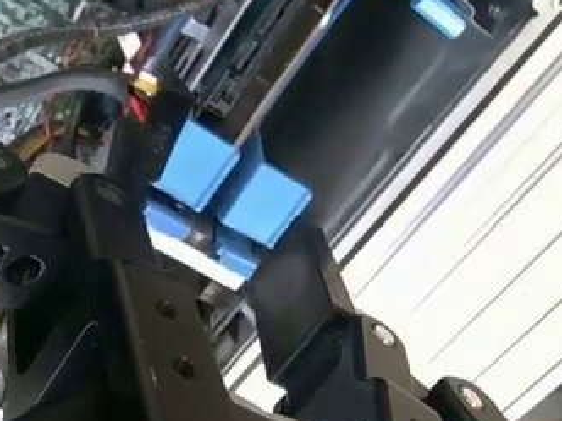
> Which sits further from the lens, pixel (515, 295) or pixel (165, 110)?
pixel (515, 295)
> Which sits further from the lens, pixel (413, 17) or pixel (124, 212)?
pixel (413, 17)
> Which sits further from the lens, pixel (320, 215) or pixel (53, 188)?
pixel (320, 215)
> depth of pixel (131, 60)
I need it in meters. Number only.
0.285
